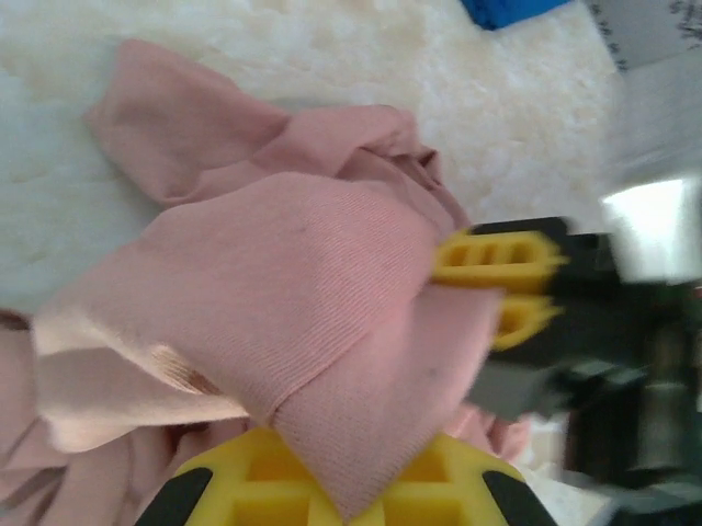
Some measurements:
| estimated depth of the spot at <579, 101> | 47.2cm. |
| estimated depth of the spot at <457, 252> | 16.8cm. |
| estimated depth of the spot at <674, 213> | 8.8cm. |
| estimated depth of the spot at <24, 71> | 24.5cm. |
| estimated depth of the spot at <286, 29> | 32.7cm. |
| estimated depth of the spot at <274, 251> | 9.6cm. |
